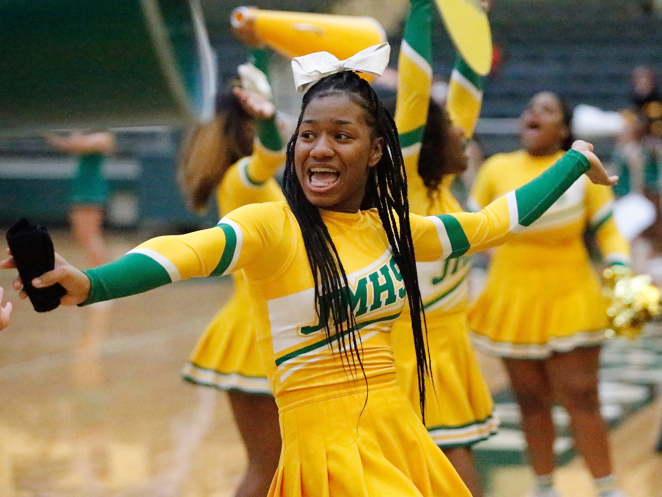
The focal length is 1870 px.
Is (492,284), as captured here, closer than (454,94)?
No

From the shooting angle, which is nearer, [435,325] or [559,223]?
[435,325]

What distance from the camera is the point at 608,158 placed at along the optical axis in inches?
1088

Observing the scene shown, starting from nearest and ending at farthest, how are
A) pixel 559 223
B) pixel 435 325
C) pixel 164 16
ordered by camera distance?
pixel 164 16
pixel 435 325
pixel 559 223

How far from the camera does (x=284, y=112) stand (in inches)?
888

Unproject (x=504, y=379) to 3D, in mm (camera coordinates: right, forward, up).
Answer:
(1128, 12196, -851)

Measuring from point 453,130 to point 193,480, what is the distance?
2699 millimetres

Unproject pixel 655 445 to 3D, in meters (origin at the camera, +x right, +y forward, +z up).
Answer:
(1.59, 9.16, -0.96)

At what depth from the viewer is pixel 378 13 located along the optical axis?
86.1 feet

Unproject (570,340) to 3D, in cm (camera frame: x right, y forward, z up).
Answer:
(94, 733, -36)

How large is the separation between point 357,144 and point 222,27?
27.9 m

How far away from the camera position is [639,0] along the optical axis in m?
26.8

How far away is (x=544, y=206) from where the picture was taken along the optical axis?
447cm

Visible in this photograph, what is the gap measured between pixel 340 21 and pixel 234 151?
1134 mm

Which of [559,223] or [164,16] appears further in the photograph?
[559,223]

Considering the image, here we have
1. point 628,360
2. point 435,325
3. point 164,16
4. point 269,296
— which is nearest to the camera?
point 164,16

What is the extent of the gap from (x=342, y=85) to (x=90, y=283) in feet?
3.67

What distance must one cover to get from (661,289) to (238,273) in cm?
1348

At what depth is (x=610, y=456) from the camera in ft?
24.2

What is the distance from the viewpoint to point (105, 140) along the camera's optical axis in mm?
18654

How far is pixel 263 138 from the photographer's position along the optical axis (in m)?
6.03

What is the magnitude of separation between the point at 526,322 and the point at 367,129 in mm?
3598

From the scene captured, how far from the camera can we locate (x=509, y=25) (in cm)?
3238
